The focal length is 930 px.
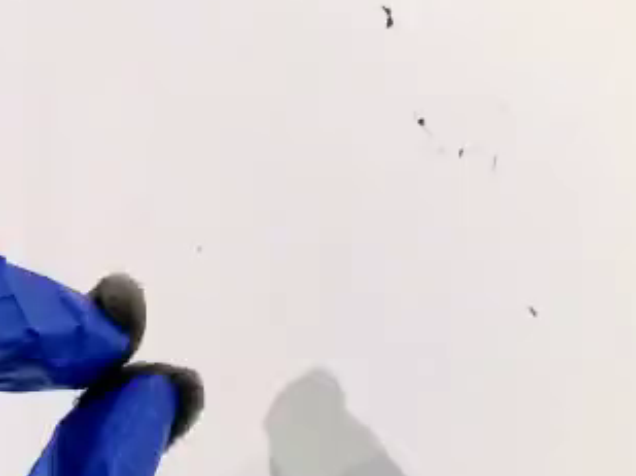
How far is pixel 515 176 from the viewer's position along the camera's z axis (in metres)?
0.136

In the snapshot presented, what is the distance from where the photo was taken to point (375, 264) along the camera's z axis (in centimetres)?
15.3

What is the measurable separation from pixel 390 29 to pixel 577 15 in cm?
3.7

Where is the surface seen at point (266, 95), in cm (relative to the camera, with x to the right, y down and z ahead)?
(-1.0, -2.8, 18.5)

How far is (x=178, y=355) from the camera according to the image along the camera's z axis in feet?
0.626

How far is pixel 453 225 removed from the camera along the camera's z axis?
14.2 cm

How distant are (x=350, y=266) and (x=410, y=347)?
20 mm

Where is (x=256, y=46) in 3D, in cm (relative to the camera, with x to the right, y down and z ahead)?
(-1.3, -3.9, 19.2)

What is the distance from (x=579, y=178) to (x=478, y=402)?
0.033 meters

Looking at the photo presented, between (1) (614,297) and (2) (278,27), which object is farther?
(2) (278,27)

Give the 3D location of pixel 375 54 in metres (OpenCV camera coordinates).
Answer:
(0.010, -0.031, 0.163)

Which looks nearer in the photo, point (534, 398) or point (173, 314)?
point (534, 398)

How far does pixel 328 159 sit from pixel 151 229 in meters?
0.059

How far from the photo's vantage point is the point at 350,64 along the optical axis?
0.552 feet

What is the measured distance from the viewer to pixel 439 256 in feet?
0.469

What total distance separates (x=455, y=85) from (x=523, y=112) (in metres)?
0.014

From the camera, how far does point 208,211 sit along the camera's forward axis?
193mm

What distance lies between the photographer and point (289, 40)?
18.4 cm

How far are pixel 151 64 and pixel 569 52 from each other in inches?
4.71

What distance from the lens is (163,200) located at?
0.208 meters
